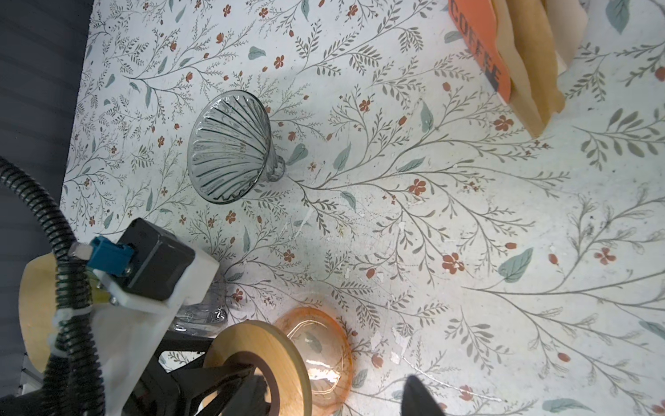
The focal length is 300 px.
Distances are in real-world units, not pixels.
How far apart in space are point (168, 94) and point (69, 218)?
0.318 metres

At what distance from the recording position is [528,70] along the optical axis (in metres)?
0.211

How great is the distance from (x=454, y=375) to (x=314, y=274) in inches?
6.51

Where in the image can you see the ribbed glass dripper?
[229,145]

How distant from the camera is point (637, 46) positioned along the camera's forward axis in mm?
239

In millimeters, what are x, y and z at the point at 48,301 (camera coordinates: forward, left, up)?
(254, 243, -75)

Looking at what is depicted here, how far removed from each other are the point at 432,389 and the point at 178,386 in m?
0.211

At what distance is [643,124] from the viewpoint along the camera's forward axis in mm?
231

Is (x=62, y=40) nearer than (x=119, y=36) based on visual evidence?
No

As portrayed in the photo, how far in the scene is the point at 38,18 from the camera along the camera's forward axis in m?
0.594

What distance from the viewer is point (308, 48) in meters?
0.384

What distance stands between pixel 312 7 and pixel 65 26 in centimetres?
58.8

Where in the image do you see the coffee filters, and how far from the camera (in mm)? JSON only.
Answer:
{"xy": [531, 44], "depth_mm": 203}

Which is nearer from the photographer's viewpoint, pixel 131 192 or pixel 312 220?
pixel 312 220

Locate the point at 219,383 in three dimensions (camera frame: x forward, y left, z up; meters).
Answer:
(0.204, 0.078, -0.114)

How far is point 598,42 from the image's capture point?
0.250m

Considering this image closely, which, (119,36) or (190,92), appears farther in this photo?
(119,36)

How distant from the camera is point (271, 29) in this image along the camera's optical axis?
1.364ft

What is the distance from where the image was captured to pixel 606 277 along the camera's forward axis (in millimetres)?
226
